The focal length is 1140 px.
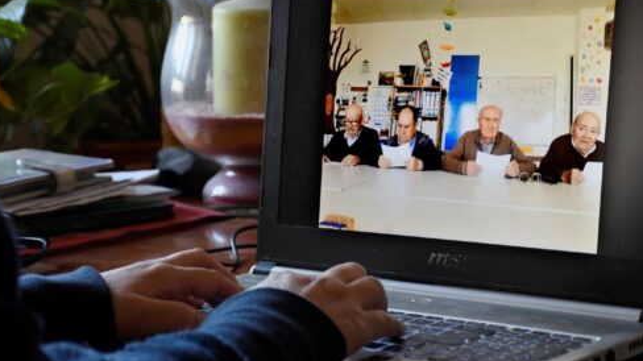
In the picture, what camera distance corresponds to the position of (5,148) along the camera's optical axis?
1.90 meters

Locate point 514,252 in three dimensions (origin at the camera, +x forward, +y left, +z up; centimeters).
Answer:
(93, -16, -6)

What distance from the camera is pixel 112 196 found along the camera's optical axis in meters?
1.36

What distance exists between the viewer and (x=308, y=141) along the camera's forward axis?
3.37 ft

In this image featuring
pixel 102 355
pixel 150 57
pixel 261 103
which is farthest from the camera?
pixel 150 57

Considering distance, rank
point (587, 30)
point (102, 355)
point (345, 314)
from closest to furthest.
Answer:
1. point (102, 355)
2. point (345, 314)
3. point (587, 30)

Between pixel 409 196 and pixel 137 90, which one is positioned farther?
pixel 137 90

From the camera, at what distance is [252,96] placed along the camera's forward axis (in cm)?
143

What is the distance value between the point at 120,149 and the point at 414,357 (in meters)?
1.20

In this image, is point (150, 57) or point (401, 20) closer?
point (401, 20)

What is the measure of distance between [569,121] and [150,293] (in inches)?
14.0

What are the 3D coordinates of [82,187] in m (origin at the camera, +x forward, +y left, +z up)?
(1.33, 0.28, -0.01)

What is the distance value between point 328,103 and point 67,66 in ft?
2.38

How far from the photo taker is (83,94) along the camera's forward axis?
1.66m

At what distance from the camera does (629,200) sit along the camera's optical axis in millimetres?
877

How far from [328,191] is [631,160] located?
0.27 m

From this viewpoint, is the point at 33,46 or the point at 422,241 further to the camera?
the point at 33,46

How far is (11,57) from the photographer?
1.67 meters

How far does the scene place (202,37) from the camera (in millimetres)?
1482

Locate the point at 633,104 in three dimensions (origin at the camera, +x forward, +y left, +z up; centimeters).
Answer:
(88, -24, 6)

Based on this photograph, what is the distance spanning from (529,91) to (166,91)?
0.70 meters

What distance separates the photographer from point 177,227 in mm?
1342

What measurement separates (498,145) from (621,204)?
0.11m
